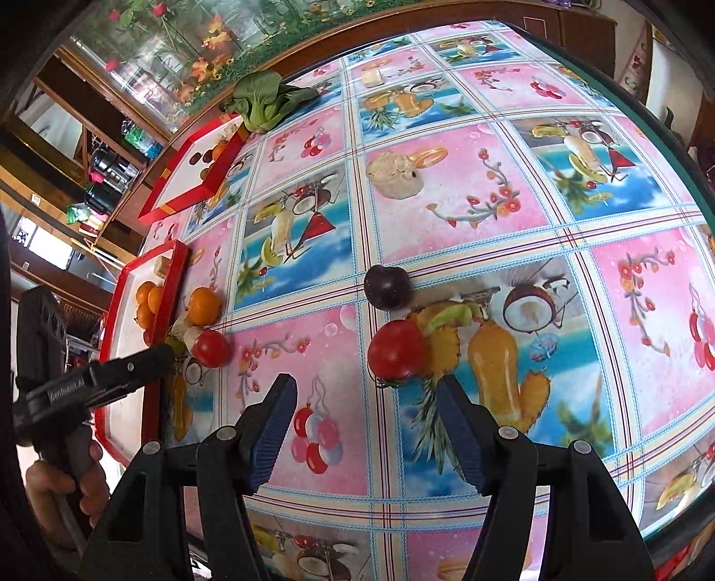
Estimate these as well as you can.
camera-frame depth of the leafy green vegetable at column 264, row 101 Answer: About 0.309 metres.
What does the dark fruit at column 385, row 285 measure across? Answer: About 0.028 metres.
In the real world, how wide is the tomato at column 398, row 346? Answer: About 0.032 metres.
